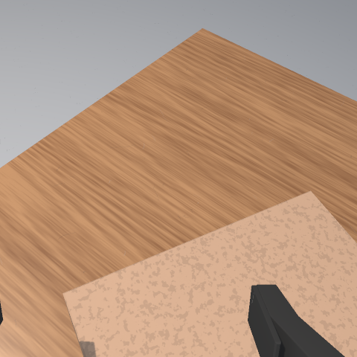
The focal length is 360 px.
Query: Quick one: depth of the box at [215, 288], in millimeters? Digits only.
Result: 204
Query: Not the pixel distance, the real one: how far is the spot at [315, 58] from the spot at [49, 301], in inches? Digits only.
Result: 80.8
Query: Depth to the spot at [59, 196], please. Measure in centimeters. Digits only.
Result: 27.7
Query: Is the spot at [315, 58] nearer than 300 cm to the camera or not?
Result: Yes
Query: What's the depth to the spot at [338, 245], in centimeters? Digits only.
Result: 23.3
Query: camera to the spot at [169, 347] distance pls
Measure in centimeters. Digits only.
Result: 18.1
